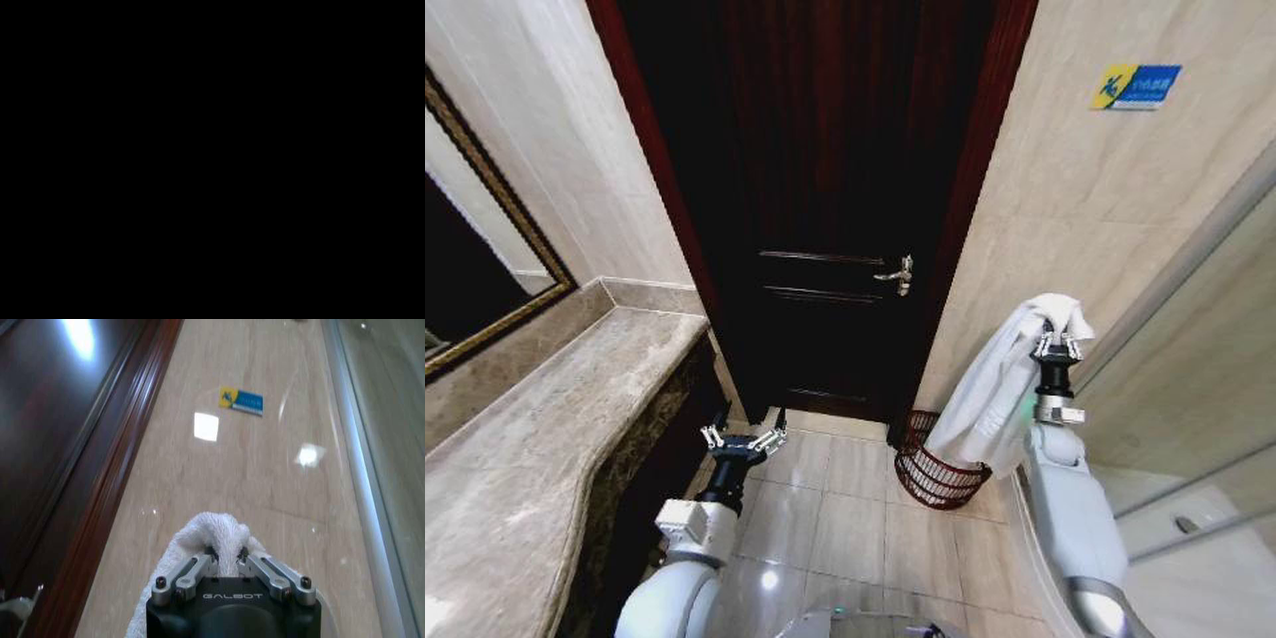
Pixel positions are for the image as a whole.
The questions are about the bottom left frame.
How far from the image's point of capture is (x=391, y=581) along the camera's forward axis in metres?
0.35

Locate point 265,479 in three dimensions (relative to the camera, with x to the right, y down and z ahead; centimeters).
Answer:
(10.5, -0.5, 44.8)

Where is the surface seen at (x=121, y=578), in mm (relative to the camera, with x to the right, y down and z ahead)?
(-142, 111, 330)

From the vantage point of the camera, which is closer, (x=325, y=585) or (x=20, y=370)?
(x=325, y=585)

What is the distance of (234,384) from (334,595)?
1.410 feet

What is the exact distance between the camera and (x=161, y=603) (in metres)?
0.12

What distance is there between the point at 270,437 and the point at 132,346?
59.8 centimetres

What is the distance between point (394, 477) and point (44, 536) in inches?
27.96

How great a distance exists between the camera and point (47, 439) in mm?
545

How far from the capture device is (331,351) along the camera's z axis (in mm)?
705

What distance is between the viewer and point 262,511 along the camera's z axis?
1.349ft

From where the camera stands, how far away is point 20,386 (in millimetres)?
629

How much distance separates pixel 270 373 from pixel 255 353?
85 mm

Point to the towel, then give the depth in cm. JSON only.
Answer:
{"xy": [216, 539], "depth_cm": 18.4}

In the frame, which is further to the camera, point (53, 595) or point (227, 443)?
point (227, 443)

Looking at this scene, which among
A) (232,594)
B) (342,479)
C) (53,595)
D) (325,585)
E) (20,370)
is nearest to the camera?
(232,594)

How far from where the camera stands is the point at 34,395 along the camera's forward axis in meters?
0.62

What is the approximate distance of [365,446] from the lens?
19.26 inches
